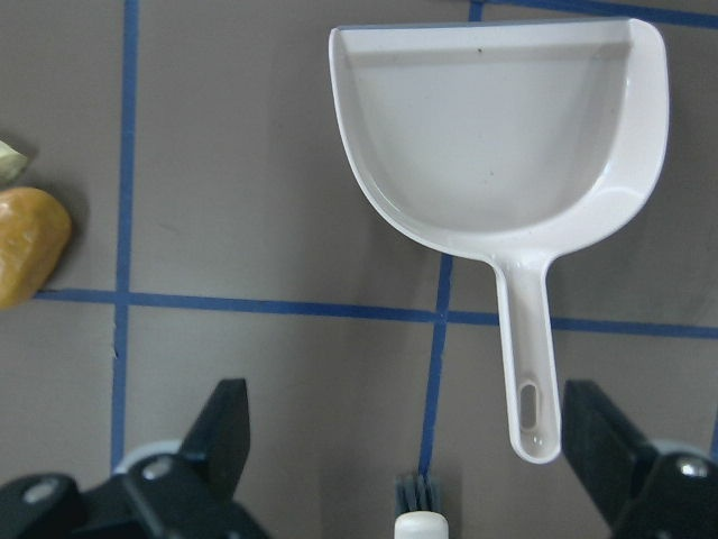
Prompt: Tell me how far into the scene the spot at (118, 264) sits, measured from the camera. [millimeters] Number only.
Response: 387

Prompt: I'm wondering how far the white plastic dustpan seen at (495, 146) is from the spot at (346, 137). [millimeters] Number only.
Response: 124

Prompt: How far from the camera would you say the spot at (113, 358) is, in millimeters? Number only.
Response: 390

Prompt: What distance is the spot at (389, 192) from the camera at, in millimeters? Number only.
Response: 390

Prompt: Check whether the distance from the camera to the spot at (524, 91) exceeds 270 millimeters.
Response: Yes

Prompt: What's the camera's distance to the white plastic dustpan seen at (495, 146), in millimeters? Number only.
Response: 399

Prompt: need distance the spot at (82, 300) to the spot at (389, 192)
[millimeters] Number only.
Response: 243

